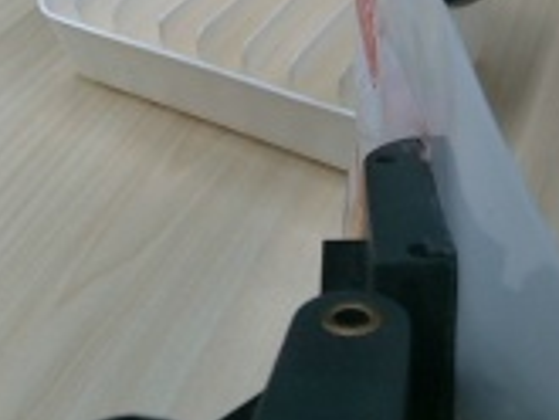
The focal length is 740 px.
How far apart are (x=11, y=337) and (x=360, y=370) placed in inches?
11.48

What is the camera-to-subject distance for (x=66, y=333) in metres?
0.328

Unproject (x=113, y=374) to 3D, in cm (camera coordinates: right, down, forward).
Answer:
(-6.6, 6.6, 31.3)

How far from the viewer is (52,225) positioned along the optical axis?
14.51 inches

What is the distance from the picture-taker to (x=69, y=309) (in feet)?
1.101

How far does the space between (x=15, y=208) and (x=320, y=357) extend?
33.8cm

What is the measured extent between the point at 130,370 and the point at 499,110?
0.758 ft

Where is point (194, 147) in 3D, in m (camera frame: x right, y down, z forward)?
(-0.043, -0.034, 0.394)

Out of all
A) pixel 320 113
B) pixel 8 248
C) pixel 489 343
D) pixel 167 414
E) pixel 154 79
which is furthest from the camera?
pixel 154 79

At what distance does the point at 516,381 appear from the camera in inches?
2.81

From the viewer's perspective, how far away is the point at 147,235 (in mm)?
358

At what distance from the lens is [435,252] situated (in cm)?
8.1

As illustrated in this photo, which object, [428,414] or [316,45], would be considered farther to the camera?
[316,45]

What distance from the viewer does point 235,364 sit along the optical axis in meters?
0.309

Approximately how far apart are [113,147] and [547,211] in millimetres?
226

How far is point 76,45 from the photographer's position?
407 millimetres

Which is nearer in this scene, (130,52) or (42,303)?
(42,303)

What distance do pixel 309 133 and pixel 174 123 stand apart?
0.091 metres

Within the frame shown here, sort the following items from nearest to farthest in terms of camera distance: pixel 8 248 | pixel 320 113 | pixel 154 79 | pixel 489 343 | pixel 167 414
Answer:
pixel 489 343
pixel 167 414
pixel 320 113
pixel 8 248
pixel 154 79

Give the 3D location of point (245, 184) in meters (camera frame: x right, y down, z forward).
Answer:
(-0.016, -0.013, 0.374)

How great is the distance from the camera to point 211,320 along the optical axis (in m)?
0.324

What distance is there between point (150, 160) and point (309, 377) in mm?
335

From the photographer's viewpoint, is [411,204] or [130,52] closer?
[411,204]
